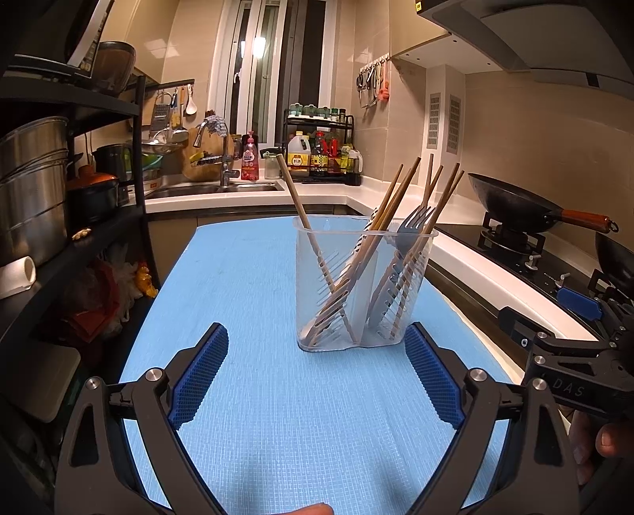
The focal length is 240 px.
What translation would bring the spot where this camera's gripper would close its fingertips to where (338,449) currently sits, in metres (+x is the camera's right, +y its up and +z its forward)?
(0.019, -0.134, 0.035)

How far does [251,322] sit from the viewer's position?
322 millimetres

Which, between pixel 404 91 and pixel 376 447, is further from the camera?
pixel 404 91

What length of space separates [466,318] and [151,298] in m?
1.047

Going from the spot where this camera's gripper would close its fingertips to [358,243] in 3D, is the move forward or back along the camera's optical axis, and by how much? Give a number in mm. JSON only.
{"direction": "forward", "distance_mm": 104}

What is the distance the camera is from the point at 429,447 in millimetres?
158

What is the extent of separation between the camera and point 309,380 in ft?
0.788

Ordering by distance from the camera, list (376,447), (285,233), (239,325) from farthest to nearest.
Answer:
(285,233) → (239,325) → (376,447)

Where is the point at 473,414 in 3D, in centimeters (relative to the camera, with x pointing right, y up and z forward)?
(4.7, -4.7, 5.0)

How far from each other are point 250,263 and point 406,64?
3.849ft

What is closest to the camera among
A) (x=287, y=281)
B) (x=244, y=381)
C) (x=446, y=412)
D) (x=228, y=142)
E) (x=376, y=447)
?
(x=446, y=412)

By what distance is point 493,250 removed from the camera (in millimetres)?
490

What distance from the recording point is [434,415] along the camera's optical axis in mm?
192

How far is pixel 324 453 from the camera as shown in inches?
6.38

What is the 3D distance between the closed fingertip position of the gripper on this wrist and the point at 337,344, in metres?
0.175

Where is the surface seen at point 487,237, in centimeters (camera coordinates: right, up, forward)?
(49.0, 5.9, 57.8)

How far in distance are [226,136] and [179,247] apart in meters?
0.613

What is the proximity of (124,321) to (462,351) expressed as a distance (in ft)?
3.174

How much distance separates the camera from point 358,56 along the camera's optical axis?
1123 millimetres

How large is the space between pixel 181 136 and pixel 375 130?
104.5cm

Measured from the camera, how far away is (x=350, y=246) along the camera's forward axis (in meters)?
0.235

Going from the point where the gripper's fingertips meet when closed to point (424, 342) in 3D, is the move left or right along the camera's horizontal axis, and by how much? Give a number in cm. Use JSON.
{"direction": "right", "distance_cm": 4.6}

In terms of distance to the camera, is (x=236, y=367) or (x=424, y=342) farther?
(x=236, y=367)

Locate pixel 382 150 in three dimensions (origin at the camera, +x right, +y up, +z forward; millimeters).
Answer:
(311, 512, 1060)

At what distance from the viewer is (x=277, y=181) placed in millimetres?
1271

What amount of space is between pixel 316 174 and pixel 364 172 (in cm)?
26.7
